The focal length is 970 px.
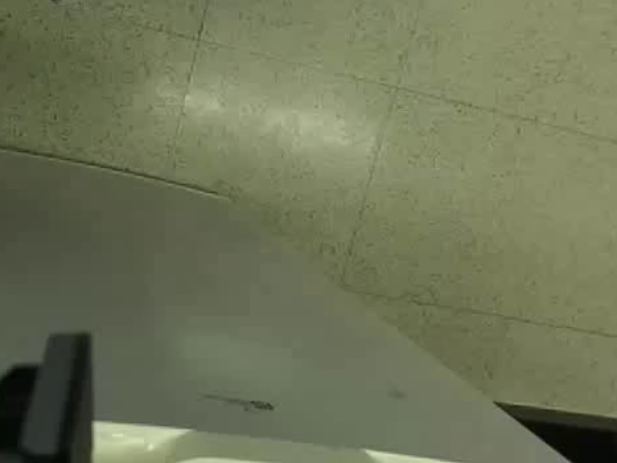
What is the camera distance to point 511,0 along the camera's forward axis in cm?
154.6

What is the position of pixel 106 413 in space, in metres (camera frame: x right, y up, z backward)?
(-0.112, -0.100, -0.523)

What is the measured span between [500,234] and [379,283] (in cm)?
21.9

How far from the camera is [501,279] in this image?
1672 millimetres

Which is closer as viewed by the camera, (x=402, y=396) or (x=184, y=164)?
(x=402, y=396)

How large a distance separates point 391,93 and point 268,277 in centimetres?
62.3

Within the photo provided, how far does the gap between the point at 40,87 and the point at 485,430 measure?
2.920ft

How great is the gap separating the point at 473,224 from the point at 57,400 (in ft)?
5.00

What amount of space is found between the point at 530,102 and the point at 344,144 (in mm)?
316

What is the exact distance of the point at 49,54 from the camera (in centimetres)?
132.2

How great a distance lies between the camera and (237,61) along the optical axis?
1417 millimetres

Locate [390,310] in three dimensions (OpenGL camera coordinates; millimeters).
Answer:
(130, -129, -1612)

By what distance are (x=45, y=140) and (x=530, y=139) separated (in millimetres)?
773

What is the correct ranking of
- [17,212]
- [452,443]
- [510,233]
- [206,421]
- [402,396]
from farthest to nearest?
1. [510,233]
2. [17,212]
3. [402,396]
4. [452,443]
5. [206,421]

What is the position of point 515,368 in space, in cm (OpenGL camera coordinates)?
(35.2, -23.7, -172.7)

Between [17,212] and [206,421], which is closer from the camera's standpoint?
[206,421]

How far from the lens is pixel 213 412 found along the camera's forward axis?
0.57 metres

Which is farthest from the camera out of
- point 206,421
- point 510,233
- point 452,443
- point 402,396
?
point 510,233

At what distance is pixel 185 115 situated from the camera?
1410 mm

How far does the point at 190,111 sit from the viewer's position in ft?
4.63

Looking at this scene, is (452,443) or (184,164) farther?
(184,164)

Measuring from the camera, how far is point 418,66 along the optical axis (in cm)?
152.0

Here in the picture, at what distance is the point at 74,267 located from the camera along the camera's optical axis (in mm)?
813
